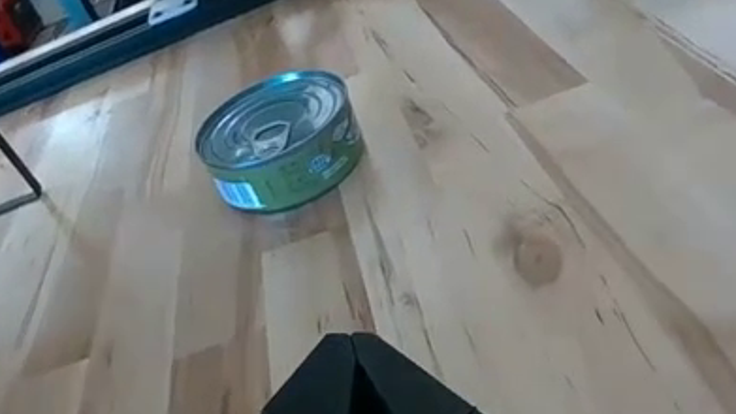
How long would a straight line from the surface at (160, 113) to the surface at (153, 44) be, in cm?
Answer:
14.5
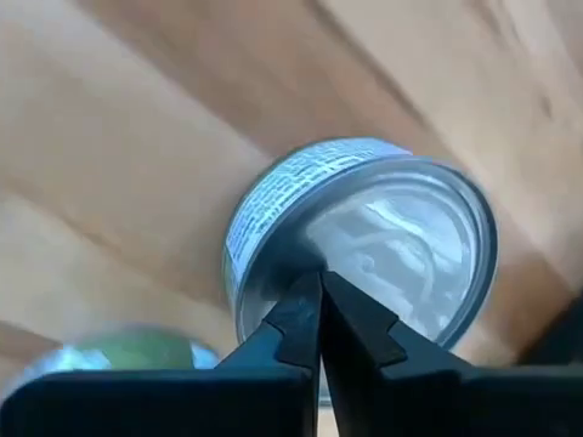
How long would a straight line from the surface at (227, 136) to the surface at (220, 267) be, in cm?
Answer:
4.3
